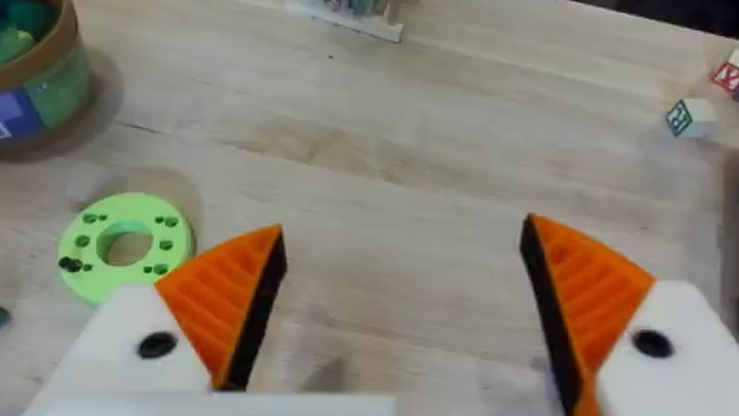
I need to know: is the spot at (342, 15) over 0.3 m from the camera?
yes

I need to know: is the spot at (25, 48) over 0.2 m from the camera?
yes

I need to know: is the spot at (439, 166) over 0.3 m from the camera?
yes

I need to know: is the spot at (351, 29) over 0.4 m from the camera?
yes

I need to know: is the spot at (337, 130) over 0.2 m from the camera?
yes

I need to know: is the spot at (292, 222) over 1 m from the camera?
no

